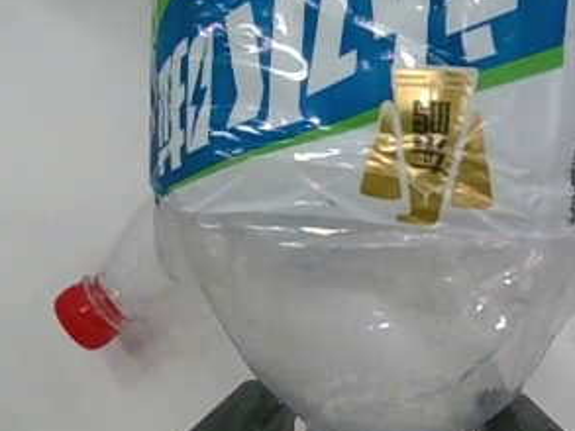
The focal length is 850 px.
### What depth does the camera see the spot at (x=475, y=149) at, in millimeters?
98 mm

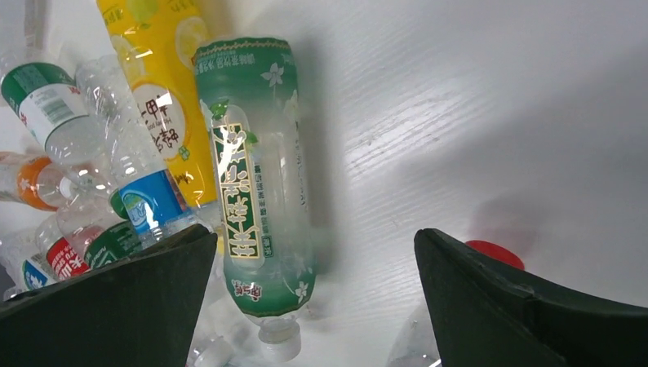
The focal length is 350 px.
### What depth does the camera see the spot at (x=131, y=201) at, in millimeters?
277 mm

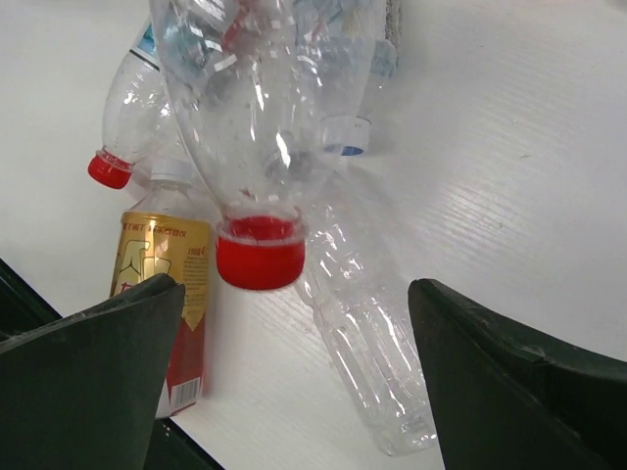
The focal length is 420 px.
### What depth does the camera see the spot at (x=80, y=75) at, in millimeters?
408 mm

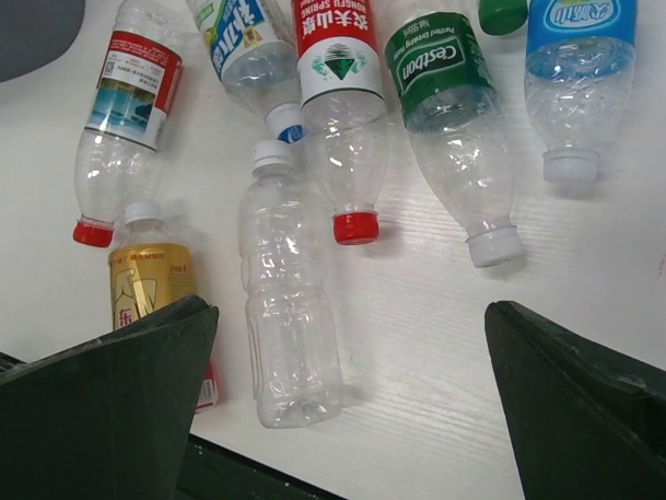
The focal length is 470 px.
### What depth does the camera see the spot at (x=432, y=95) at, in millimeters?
296 mm

